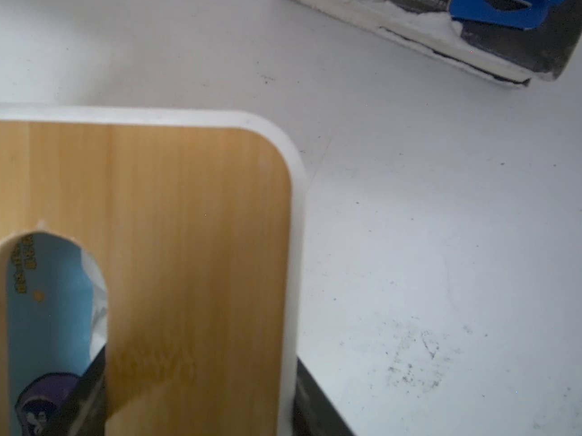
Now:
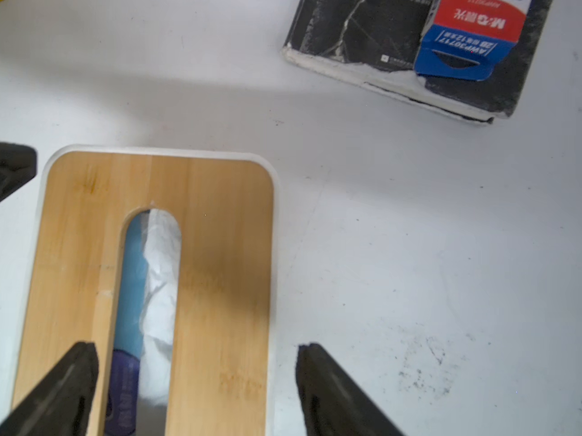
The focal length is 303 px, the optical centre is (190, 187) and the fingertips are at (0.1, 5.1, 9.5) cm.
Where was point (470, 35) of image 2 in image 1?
out of view
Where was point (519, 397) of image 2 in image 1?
[507, 386]
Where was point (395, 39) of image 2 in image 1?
out of view
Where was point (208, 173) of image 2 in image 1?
[154, 158]
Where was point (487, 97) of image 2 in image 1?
[533, 51]
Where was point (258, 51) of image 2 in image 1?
out of view
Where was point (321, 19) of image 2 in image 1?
out of view
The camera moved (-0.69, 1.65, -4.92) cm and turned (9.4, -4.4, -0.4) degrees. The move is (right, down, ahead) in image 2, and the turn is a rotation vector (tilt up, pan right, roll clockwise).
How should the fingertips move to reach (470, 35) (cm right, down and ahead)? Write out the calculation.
In image 1: out of view, so can't triangulate
Estimated depth ≈ 18.8 cm
Right of the camera ≈ 17.4 cm
Down from the camera ≈ -8.9 cm
Offset = (right, down, depth) - fingertips = (17.4, -8.9, 18.8) - (0.1, 5.1, 9.5) = (17.3, -14.0, 9.3) cm
Between the fingers? no
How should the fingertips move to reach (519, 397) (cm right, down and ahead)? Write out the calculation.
In image 1: (507, 386)
Lens distortion: small
Corrected for the turn = (507, 386) rotated by (-9.4, 4.4, 0.4) degrees = (613, 496)
Parallax in y = 496 - 397 = 99 px
Pixels from centre = 496 - 187 = 309 px
Depth = (focal length × move down - pixels from centre × move ahead) / parallax = (303 × 1.65 - 309 × (-4.92)) / 99 = (499.95 - (-1520.28)) / 99 = 2020.23 / 99 = 20.4 cm
Right of the camera ≈ 22.2 cm
Down from the camera ≈ 13.3 cm
Offset = (right, down, depth) - fingertips = (22.2, 13.3, 20.4) - (0.1, 5.1, 9.5) = (22.1, 8.2, 10.9) cm
Between the fingers? no
